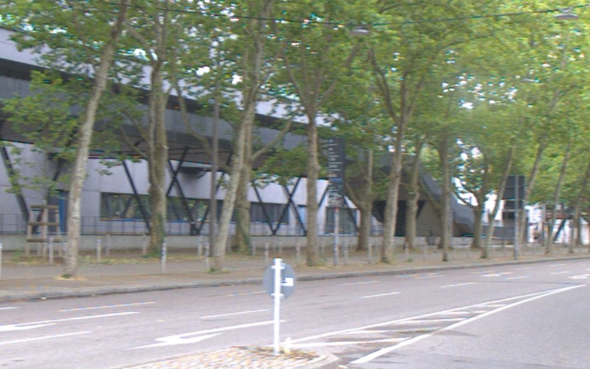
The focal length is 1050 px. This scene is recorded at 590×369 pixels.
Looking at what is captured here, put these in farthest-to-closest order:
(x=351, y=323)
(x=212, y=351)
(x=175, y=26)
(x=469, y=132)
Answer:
(x=469, y=132), (x=175, y=26), (x=351, y=323), (x=212, y=351)

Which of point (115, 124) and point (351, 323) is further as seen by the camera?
point (115, 124)

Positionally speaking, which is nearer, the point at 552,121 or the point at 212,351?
the point at 212,351

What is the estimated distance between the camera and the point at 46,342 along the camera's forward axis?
1342 centimetres

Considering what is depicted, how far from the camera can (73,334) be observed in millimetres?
14444

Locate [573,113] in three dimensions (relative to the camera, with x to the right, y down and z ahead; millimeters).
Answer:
(15046, -3632, 57980)

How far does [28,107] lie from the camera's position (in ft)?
118

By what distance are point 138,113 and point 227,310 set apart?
24250mm

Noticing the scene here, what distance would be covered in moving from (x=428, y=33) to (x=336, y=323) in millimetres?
25561

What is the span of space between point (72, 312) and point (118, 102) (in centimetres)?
2229

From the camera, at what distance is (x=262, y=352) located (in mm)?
11706

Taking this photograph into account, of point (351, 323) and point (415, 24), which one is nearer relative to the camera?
point (351, 323)

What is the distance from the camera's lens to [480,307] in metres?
20.8

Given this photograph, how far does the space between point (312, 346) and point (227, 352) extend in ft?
7.08

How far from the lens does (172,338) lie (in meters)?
14.1

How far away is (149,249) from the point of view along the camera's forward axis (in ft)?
139

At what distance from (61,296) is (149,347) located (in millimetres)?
11076

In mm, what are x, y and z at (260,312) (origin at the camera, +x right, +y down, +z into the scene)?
(-629, 2227, 18956)

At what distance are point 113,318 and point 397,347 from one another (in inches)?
226

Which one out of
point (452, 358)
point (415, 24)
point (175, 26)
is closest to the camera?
point (452, 358)

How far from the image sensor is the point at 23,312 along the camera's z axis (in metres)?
18.7

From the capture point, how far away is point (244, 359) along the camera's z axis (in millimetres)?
11048

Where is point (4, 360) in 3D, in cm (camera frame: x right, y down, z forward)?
(-327, 189, 1156)
